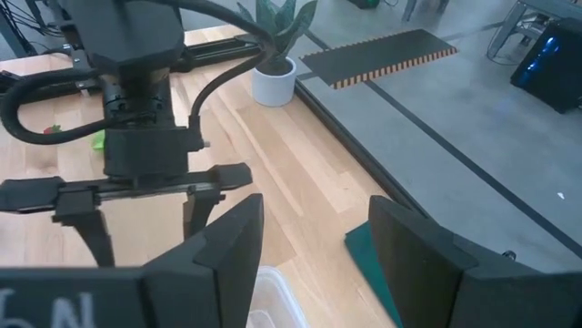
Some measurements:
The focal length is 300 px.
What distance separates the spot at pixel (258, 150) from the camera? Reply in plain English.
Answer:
The camera is 2 ft from the spot at pixel (258, 150).
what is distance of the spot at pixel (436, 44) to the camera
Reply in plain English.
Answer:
Roughly 10 ft.
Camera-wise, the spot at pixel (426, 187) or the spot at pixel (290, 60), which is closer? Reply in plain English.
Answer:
The spot at pixel (290, 60) sits closer.
